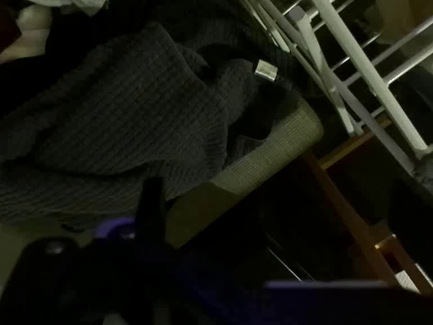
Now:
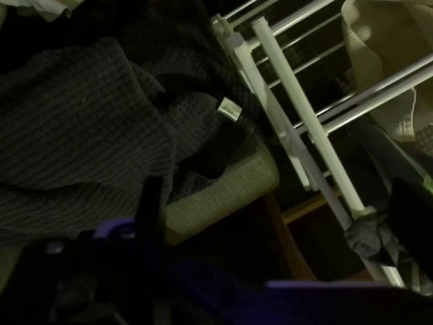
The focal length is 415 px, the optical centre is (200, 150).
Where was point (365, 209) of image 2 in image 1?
[429, 148]
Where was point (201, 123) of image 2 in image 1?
[241, 88]
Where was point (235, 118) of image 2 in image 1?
[273, 78]
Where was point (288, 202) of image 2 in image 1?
[324, 149]
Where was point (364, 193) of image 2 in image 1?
[424, 134]
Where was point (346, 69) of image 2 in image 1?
[365, 9]
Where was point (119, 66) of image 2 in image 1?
[167, 48]
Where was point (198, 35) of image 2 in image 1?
[223, 2]
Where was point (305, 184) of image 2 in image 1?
[350, 131]
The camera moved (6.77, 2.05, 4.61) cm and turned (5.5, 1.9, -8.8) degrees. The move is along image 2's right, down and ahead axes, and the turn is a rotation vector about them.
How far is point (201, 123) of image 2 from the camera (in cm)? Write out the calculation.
Same point in image 1: (241, 88)
Lens distortion: small
Without the rotation = (241, 88) rotated by (-5.5, -1.9, 8.8) degrees = (233, 134)
Parallax in x = 233 − 201 = 32 px
Pixels from centre = 233 − 200 = 33 px
Depth = (focal length × move right − pixels from centre × move ahead) / parallax = (415 × 6.77 − 33 × 4.61) / 32 = (2809.55 − 152.13) / 32 = 2657.42 / 32 = 83.0 cm
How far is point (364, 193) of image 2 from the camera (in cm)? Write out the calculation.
Same point in image 1: (424, 134)
Lens distortion: small
Without the rotation = (424, 134) rotated by (-5.5, -1.9, 8.8) degrees = (404, 207)
Parallax in x = 404 − 364 = 40 px
Pixels from centre = 404 − 200 = 204 px
Depth = (focal length × move right − pixels from centre × move ahead) / parallax = (415 × 6.77 − 204 × 4.61) / 40 = (2809.55 − 940.44) / 40 = 1869.11 / 40 = 46.7 cm
